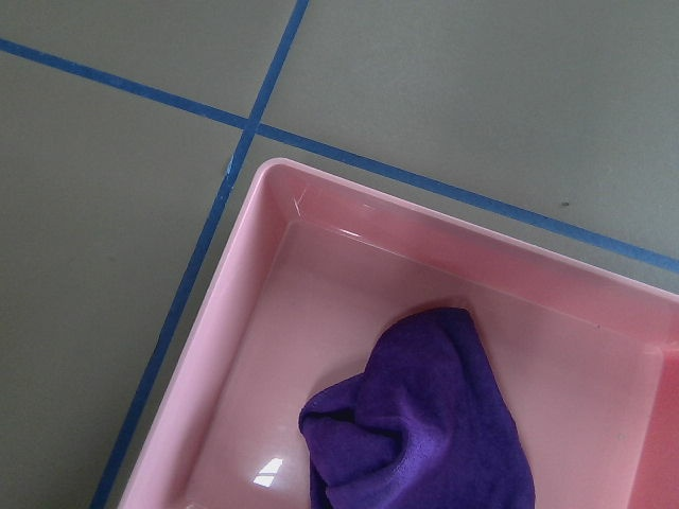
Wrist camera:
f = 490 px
What is the depth value of the spot at (603,277)?
0.284 meters
What is the depth value of the spot at (555,240)?
0.389 meters
What is the depth value of the spot at (404,462)?
0.286 meters
What is the depth value of the spot at (573,222)?
0.391 meters
What is the depth value of the spot at (558,354)?
0.371 meters
What is the depth value of the spot at (207,248)?
0.389 meters
